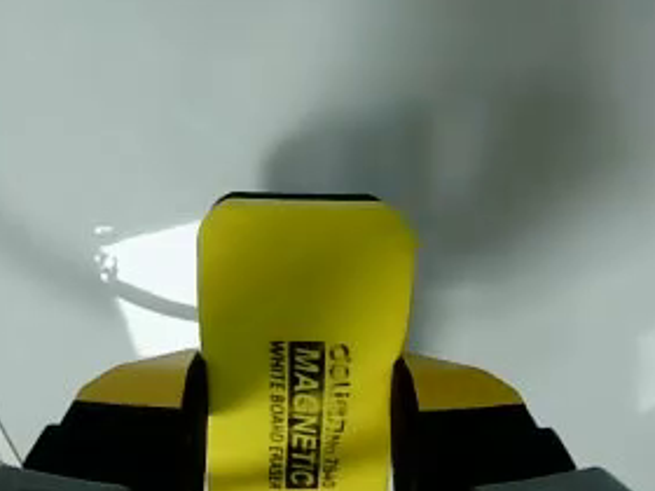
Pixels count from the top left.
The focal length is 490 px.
Q1. how far away is the yellow eraser @ column 307, row 368 from the camera in this shot
A1. Approx. 4.1 in

Q2. How much extra distance from the camera does the surface at column 583, row 118 have compared with the surface at column 316, row 307?
A2. Approx. 2.0 in

Q3. whether the surface at column 511, row 29 is farther from the viewer than the surface at column 604, row 372
Answer yes or no.
A3. No

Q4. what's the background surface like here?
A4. It's a smooth, glossy whitish surface with bright reflections and blurry shadows.

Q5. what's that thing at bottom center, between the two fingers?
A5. It's a yellow magnetic whiteboard eraser.

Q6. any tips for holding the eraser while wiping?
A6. Grip it firmly by the sides, felt against the board.

Q7. Depth to the surface at column 504, row 169, please.
A7. Approx. 6.2 in

